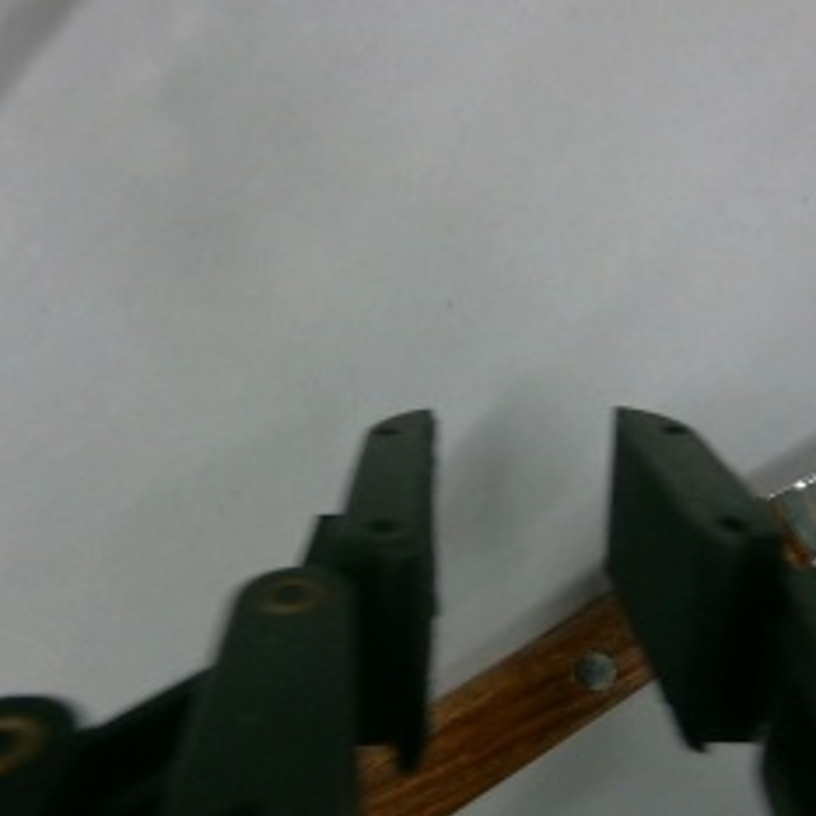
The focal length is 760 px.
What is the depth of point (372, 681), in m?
0.07
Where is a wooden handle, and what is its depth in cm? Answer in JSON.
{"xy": [516, 709], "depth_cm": 12.6}
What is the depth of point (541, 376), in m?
0.13
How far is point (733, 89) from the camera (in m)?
0.12
